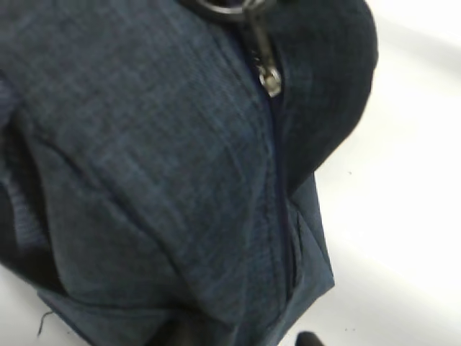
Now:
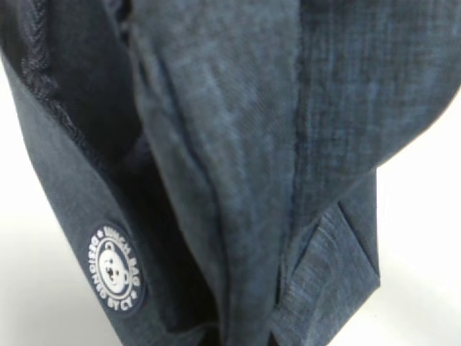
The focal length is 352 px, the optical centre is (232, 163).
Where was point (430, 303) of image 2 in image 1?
[415, 295]
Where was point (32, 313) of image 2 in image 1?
out of view
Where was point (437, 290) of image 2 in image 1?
[419, 282]
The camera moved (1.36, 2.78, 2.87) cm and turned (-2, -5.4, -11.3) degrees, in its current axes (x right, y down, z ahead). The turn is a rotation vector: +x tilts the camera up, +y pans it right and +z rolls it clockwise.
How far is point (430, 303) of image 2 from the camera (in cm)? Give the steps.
Same point in image 1: (415, 295)
Lens distortion: small
Without the rotation = (415, 295) rotated by (2, 5.4, 11.3) degrees = (426, 325)
Parallax in y = 325 - 303 = 22 px
Pixels from centre = 325 - 163 = 162 px
Depth = (focal length * move down - pixels from centre * move ahead) / parallax = (352 * 2.78 - 162 * 2.87) / 22 = (978.56 - 464.94) / 22 = 513.62 / 22 = 23.3 cm
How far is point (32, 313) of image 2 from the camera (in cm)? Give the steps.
Same point in image 1: out of view, so can't triangulate
Depth by eye: about 21.2 cm
